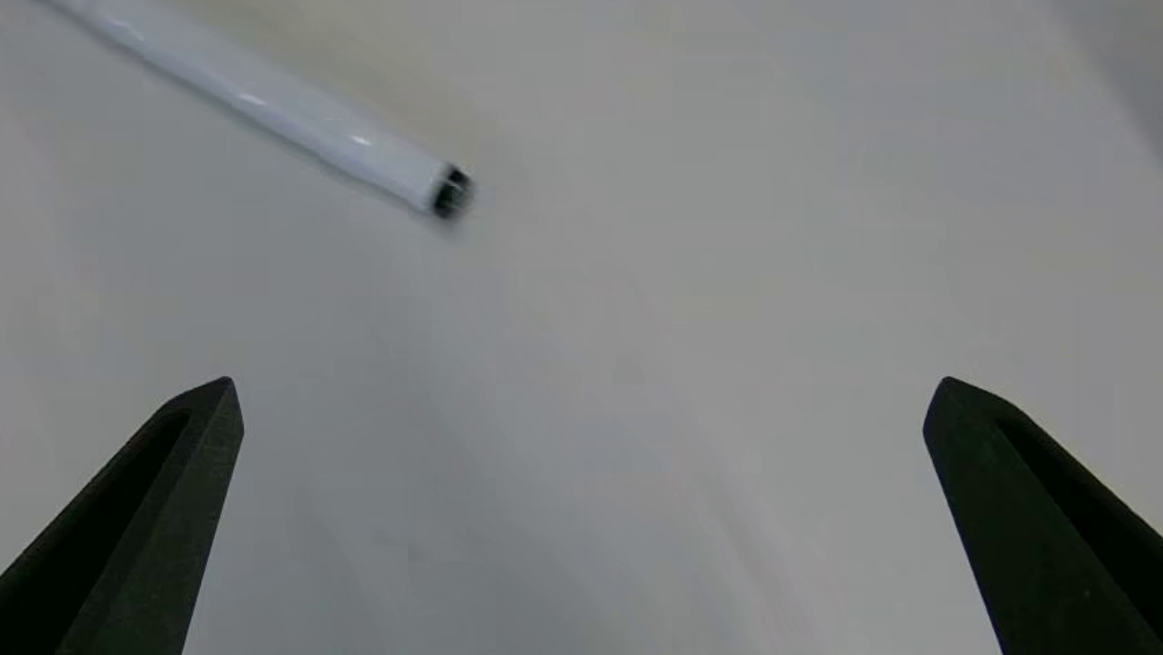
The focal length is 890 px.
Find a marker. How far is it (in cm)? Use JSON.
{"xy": [234, 80], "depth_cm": 26.5}
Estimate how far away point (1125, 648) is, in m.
0.083
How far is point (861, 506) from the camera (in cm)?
24.2
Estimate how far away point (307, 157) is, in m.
0.265
